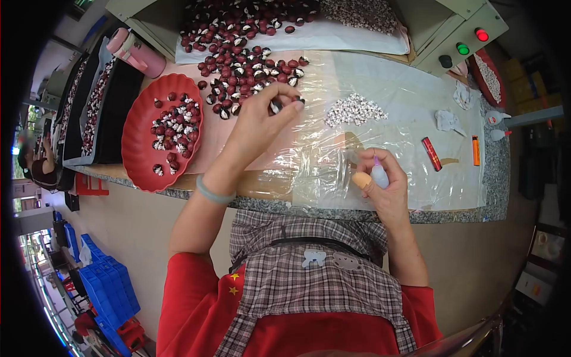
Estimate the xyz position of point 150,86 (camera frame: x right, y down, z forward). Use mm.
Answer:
(-328, -213, 283)

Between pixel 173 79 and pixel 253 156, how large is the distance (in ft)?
0.936

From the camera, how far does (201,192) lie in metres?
0.241

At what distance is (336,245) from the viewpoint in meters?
0.363

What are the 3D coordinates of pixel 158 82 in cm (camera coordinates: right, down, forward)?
(-30.6, -22.1, 28.6)

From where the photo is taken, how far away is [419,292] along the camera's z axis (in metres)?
0.240

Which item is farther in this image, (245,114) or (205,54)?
(205,54)

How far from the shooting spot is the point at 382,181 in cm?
23.4

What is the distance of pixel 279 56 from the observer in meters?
0.315

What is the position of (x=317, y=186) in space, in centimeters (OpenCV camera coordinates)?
(4.2, 1.2, 31.8)

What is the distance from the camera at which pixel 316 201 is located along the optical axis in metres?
0.320

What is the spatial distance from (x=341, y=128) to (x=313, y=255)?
218 mm

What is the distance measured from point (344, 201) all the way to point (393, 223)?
10.4 centimetres

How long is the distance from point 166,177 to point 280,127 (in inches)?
11.05

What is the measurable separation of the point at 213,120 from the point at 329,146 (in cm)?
22.6

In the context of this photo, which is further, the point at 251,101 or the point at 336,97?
the point at 336,97

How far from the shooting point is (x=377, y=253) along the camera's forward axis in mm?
420

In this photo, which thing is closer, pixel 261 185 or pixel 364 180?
pixel 364 180

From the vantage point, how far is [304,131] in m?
0.313

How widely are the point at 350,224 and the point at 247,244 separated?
24.6cm

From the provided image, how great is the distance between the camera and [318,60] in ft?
1.019
